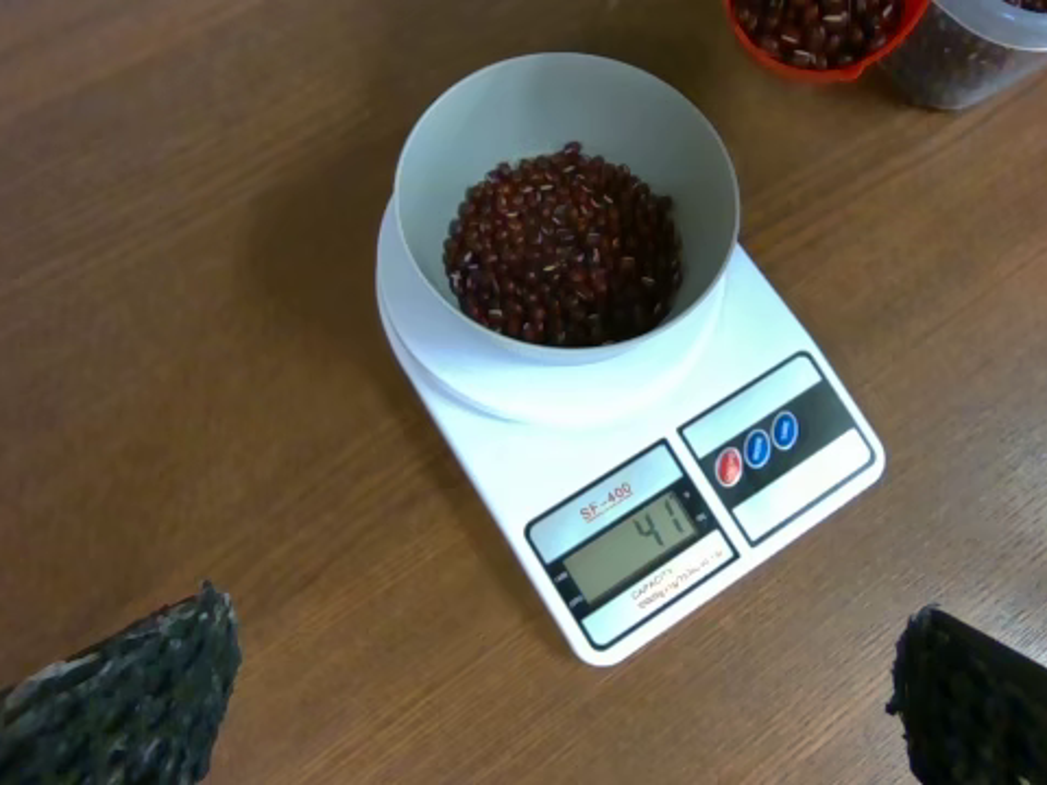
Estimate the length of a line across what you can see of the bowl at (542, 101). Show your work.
Real size ≈ 11.9 cm
Edge pixels: (398, 208), (738, 208)
Apparent size = 738 - 398 = 340 px
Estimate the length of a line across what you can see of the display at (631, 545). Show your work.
Real size ≈ 5.0 cm
Edge pixels: (574, 581), (683, 513)
Apparent size = √((683 - 574)² + (581 - 513)²) = 128 px
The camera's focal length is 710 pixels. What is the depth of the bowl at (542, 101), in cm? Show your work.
Depth = focal length · real size / apparent size = 710 · 11.9 / 340 = 24.9 cm
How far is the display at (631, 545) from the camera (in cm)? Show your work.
Depth = focal length · real size / apparent size = 710 · 5.0 / 128 = 27.7 cm
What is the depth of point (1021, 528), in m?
0.306
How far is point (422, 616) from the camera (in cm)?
28.0
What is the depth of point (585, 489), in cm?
27.8
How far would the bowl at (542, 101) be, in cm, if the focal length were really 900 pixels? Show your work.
Depth = focal length · real size / apparent size = 900 · 11.9 / 340 = 31.5 cm
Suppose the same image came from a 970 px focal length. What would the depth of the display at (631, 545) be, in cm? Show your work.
Depth = focal length · real size / apparent size = 970 · 5.0 / 128 = 37.9 cm
